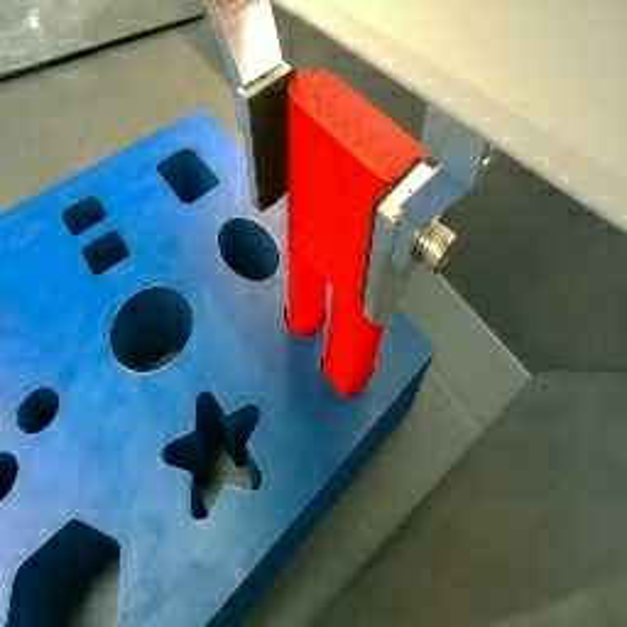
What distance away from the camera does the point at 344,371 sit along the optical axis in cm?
17.4

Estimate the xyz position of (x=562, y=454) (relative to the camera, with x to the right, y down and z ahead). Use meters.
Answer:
(0.127, 0.052, 0.187)

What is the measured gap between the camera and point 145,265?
0.736ft

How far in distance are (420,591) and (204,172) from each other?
237 millimetres

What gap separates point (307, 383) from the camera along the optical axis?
19.2 centimetres

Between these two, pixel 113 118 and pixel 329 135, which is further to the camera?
pixel 113 118

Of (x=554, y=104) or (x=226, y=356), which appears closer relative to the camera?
(x=554, y=104)

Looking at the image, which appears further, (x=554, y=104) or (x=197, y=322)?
(x=197, y=322)

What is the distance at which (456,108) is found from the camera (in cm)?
7.3

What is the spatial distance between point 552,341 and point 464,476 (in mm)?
94

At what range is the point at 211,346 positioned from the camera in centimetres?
20.0

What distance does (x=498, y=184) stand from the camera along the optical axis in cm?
25.1

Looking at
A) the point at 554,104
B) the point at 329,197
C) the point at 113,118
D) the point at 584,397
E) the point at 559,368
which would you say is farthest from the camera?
the point at 113,118

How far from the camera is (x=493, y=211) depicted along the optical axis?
0.841 feet

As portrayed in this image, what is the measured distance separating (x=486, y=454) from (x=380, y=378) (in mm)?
75

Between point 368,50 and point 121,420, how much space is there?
161mm

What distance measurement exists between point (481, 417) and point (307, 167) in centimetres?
17.8

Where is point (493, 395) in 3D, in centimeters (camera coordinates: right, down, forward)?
(12.3, 4.0, 24.9)

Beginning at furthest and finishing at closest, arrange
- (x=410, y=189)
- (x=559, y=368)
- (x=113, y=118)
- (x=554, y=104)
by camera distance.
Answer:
(x=113, y=118), (x=559, y=368), (x=410, y=189), (x=554, y=104)

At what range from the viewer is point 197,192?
299 mm

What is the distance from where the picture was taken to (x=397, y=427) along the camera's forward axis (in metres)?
0.236

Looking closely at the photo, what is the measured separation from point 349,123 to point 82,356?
0.526ft

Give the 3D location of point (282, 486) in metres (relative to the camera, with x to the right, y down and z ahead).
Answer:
(-0.010, 0.057, 0.168)
